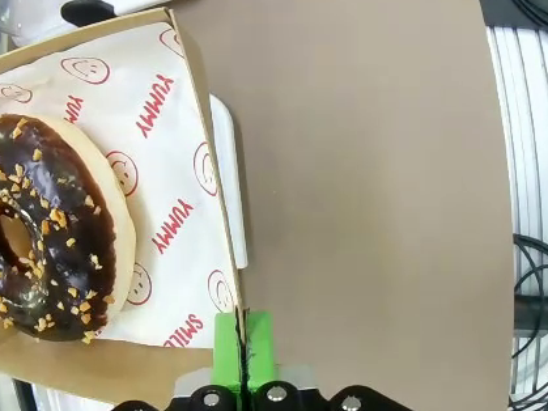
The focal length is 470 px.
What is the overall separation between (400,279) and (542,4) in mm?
379

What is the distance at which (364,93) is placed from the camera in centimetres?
43.1

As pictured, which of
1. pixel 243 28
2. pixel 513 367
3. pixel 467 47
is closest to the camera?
pixel 467 47

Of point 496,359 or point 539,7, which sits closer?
point 496,359

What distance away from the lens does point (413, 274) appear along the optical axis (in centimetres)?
42.7

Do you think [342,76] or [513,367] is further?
[513,367]

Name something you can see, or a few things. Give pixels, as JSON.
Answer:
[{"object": "cardboard box", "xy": [181, 206]}]

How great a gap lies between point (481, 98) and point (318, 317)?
0.850 feet

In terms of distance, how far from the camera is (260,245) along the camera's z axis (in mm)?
471

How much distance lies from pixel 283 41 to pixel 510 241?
28.9 cm

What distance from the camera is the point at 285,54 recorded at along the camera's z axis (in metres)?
0.450

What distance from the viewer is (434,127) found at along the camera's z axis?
0.413 metres

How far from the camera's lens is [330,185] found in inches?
17.58

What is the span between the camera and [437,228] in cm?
41.8

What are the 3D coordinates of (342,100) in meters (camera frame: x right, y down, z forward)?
(0.065, -0.099, 0.438)

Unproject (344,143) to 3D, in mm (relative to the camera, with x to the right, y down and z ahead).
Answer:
(67, -58, 440)

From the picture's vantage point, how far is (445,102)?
0.408 m

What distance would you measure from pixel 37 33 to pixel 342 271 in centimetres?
47.9
